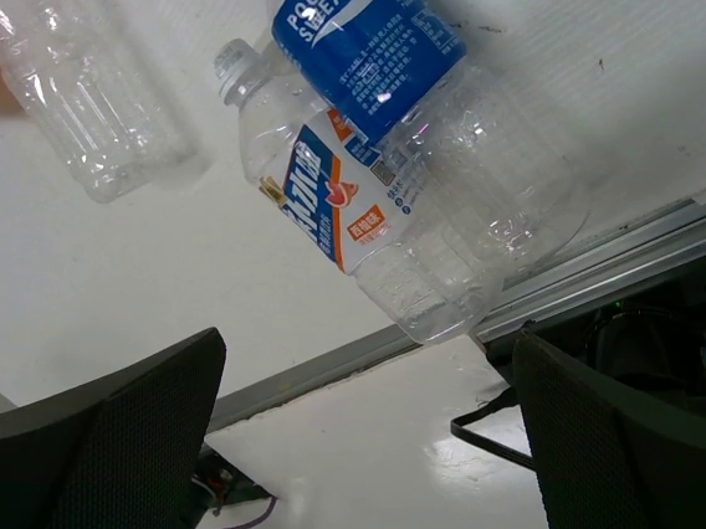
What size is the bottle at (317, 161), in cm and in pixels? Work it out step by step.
Physical size ≈ 19.9 cm
Edge pixels: (215, 62), (481, 320)
Apparent size = sqrt((481 - 215)^2 + (320 - 62)^2) = 371 px
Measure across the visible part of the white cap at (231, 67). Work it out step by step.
Physical size ≈ 2.5 cm
Edge pixels: (215, 75), (259, 54)
Apparent size = sqrt((259 - 215)^2 + (75 - 54)^2) = 49 px
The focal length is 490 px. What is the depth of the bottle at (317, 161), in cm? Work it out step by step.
Depth = focal length * physical size / apparent size = 490 * 19.9 / 371 = 26.3 cm
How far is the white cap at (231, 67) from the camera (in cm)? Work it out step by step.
Depth = focal length * physical size / apparent size = 490 * 2.5 / 49 = 25.0 cm
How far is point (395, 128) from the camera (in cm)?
24.4
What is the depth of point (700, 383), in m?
0.211
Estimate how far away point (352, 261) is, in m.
0.268
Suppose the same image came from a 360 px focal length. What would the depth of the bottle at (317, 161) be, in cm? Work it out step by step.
Depth = focal length * physical size / apparent size = 360 * 19.9 / 371 = 19.3 cm
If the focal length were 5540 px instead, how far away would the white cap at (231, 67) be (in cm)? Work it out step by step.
Depth = focal length * physical size / apparent size = 5540 * 2.5 / 49 = 282.7 cm
